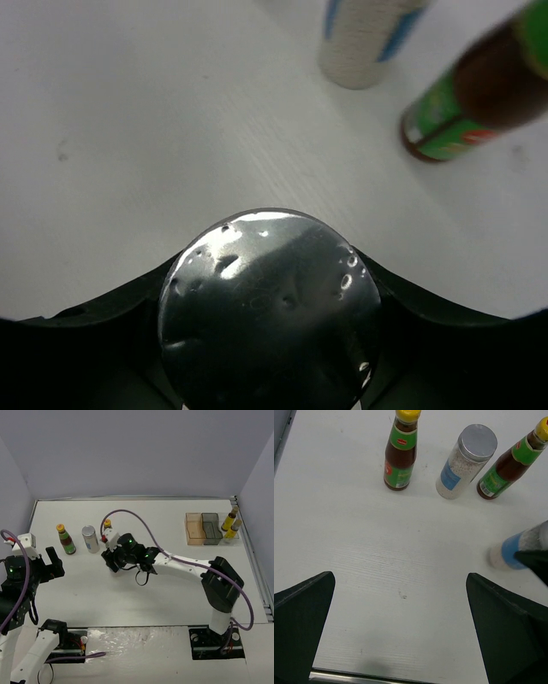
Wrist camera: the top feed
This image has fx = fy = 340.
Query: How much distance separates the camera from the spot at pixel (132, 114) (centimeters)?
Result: 26.3 centimeters
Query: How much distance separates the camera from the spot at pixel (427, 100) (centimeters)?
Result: 20.9 centimeters
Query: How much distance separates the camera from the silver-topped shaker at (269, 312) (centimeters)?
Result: 8.3 centimeters
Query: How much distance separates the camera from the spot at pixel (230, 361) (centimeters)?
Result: 8.2 centimeters
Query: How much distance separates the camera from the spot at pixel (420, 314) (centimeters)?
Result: 6.9 centimeters
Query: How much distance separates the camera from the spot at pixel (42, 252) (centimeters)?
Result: 25.3 centimeters
